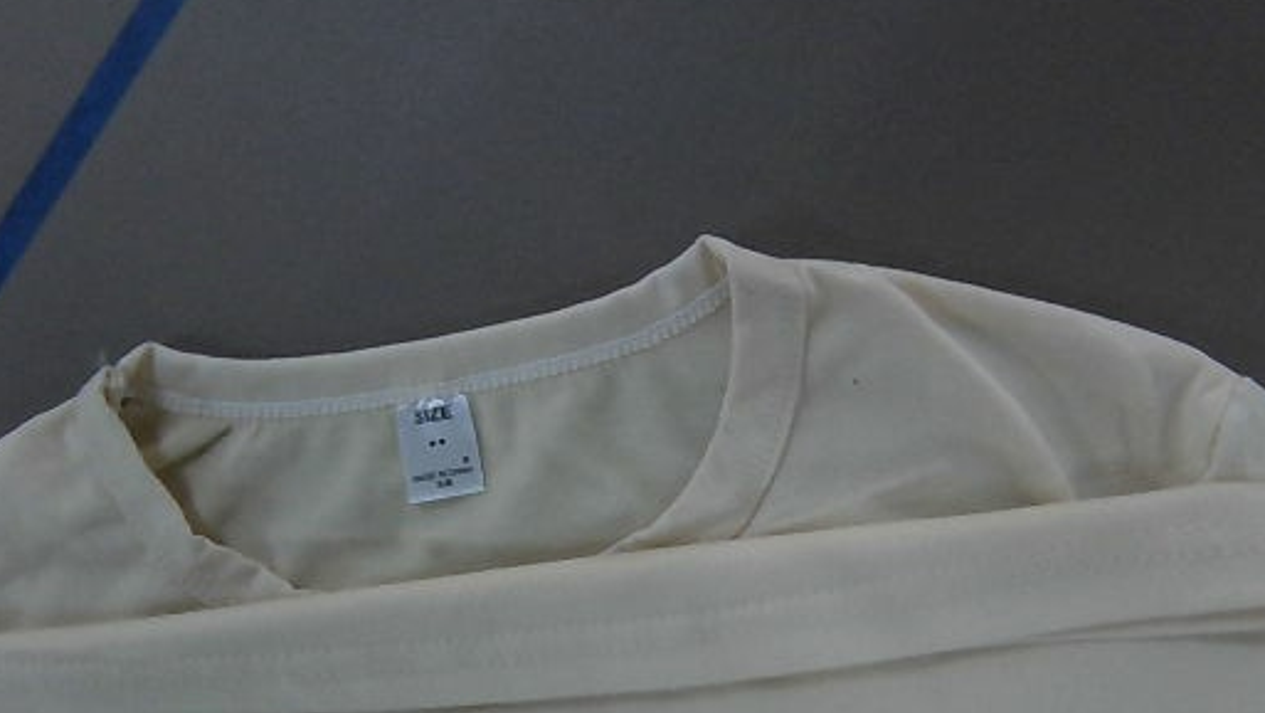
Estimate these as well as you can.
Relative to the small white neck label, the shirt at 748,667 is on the right in the image.
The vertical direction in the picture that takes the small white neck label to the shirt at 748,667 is down.
